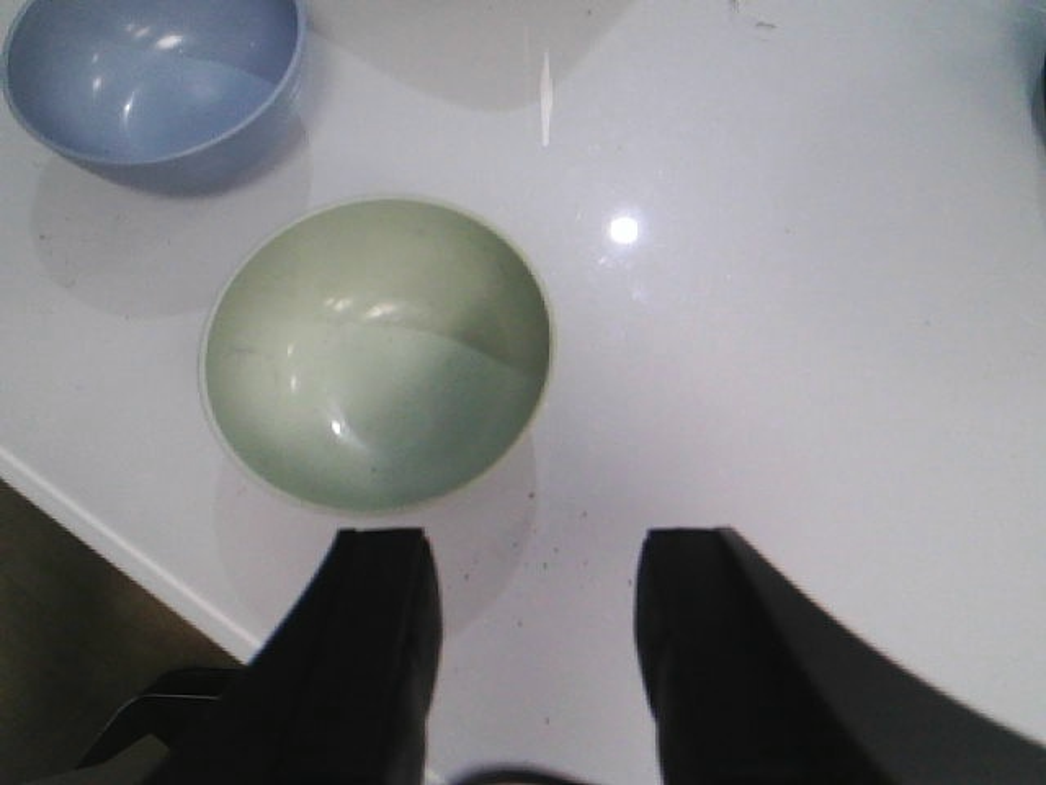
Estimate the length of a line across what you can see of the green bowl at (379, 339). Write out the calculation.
Actual size ~ 12.7 cm
Opposite edges: (201, 355), (549, 355)
Apparent size = 549 - 201 = 348 px
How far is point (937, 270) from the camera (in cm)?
37.4
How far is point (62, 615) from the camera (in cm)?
102.9
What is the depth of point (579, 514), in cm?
33.5
